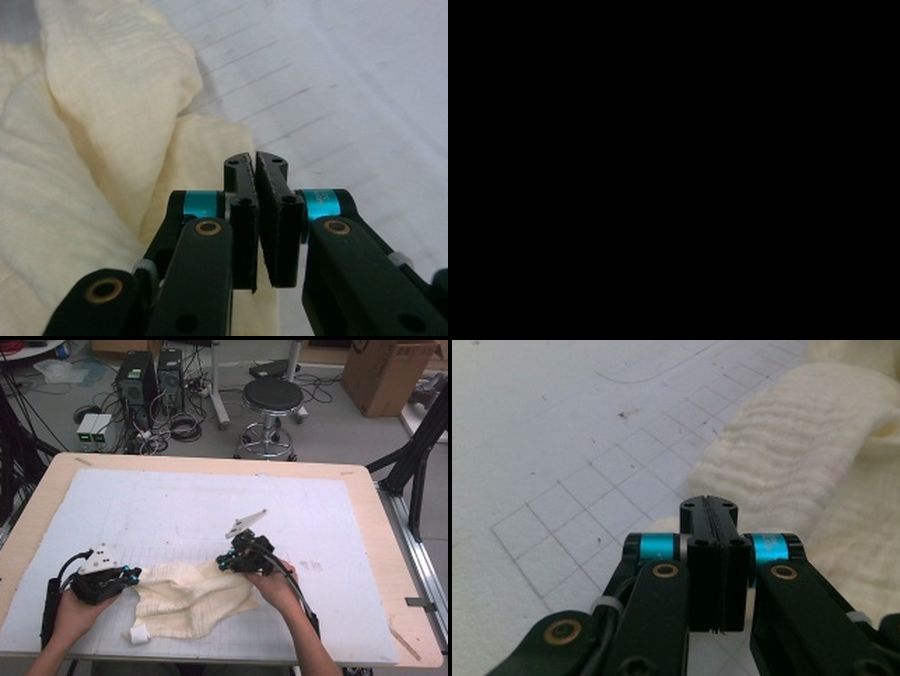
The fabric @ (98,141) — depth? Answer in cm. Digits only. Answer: 13.2
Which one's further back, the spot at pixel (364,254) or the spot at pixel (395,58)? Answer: spot at pixel (395,58)
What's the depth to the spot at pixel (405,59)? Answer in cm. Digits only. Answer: 16.7
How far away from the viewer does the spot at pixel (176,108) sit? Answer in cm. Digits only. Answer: 14.9
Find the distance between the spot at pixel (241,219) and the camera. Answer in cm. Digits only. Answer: 7.9
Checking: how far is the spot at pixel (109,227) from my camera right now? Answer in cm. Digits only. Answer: 10.9
